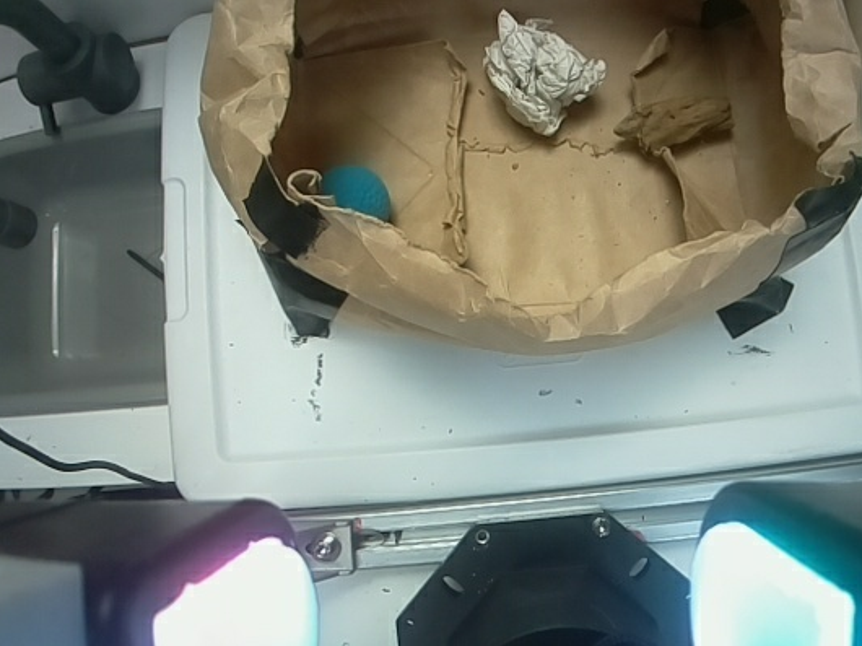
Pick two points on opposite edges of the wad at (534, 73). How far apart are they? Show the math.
Physical size ~ 5.1 cm
Endpoints: (493, 43), (573, 101)
Size in the image = sqrt((573 - 493)**2 + (101 - 43)**2) = 99 px
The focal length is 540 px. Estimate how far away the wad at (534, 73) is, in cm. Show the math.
Distance = focal length * physical size / size in the image = 540 * 5.1 / 99 = 27.8 cm
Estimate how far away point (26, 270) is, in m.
0.32
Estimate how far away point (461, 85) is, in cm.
29.7
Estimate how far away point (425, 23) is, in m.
0.29
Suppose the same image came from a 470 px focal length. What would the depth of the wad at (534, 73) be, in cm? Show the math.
Distance = focal length * physical size / size in the image = 470 * 5.1 / 99 = 24.2 cm
